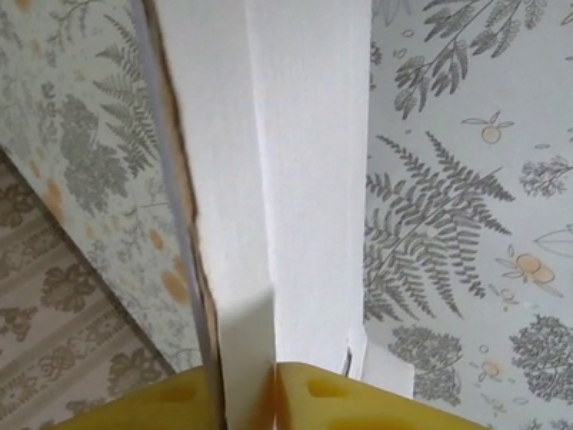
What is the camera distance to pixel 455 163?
271mm

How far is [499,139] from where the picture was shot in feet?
0.821

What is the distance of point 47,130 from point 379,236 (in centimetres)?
38.6

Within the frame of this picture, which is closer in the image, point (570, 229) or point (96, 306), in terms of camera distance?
point (570, 229)

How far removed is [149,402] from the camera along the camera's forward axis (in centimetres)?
7.7

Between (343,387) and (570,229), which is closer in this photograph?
(343,387)

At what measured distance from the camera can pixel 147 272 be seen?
564 mm

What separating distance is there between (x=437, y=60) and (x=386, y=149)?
0.189 feet

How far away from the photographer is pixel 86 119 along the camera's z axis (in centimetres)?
48.7

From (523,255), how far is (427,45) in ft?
0.358

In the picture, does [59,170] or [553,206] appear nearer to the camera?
[553,206]

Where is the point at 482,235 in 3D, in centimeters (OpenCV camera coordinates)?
(9.6, 0.9, 28.2)

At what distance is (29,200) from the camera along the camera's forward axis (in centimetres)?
74.1

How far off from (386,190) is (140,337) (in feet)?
1.706

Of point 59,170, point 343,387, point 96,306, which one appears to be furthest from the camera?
point 96,306

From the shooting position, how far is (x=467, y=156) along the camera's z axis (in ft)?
0.869

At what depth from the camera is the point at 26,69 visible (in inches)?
20.40

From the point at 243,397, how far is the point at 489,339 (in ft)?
0.871

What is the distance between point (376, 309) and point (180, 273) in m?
0.218

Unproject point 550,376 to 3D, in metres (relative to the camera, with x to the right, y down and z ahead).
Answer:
(0.135, 0.083, 0.301)

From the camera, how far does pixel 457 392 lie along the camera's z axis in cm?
35.3

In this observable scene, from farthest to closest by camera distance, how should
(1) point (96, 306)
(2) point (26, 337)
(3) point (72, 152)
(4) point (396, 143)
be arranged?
(1) point (96, 306) → (2) point (26, 337) → (3) point (72, 152) → (4) point (396, 143)

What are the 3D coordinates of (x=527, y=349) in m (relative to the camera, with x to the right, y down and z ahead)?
(0.124, 0.069, 0.301)
